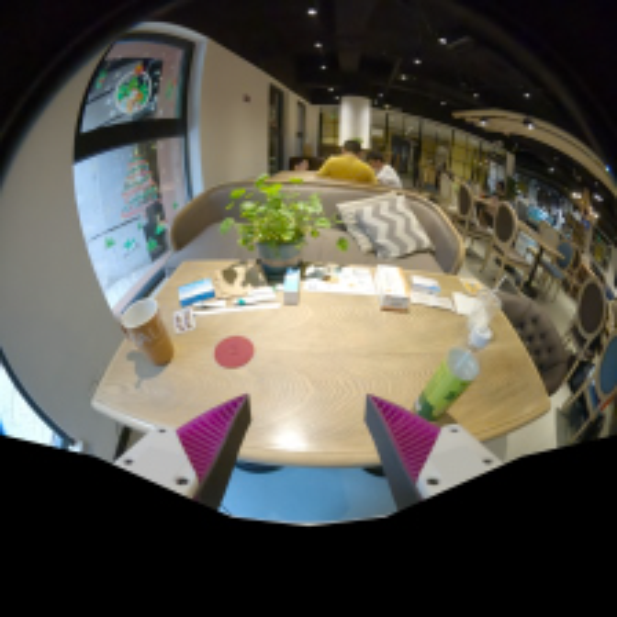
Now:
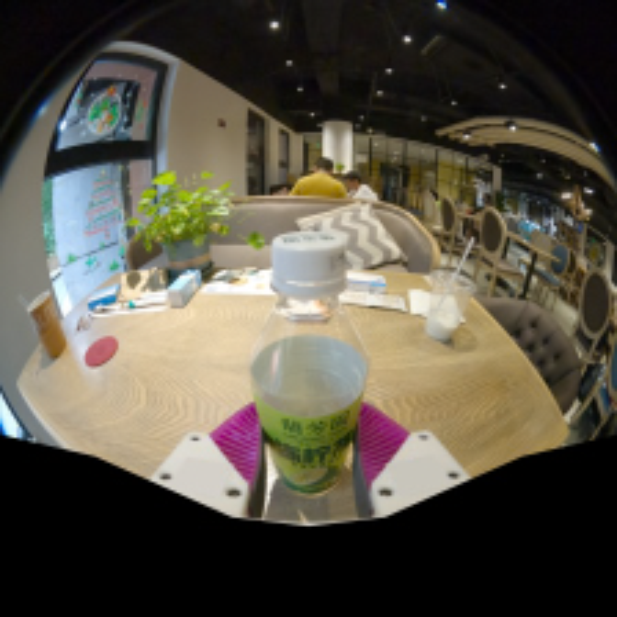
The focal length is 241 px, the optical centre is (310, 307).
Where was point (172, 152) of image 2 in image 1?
[204, 129]
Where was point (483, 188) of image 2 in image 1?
[495, 170]
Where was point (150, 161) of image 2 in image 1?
[182, 138]
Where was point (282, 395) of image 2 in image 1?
[472, 373]
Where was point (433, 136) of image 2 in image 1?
[450, 117]
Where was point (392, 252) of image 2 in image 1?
[423, 241]
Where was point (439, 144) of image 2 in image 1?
[454, 125]
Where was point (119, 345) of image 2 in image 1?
[254, 344]
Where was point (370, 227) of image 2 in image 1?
[406, 218]
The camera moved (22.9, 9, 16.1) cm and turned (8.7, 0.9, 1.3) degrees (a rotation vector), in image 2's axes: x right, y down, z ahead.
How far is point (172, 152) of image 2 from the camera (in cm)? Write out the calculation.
Same point in image 1: (204, 129)
Lens distortion: too large to triangulate
Depth ≈ 143.5 cm
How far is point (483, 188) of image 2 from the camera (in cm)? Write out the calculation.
Same point in image 1: (495, 170)
Lens distortion: too large to triangulate
Depth ≈ 455.5 cm
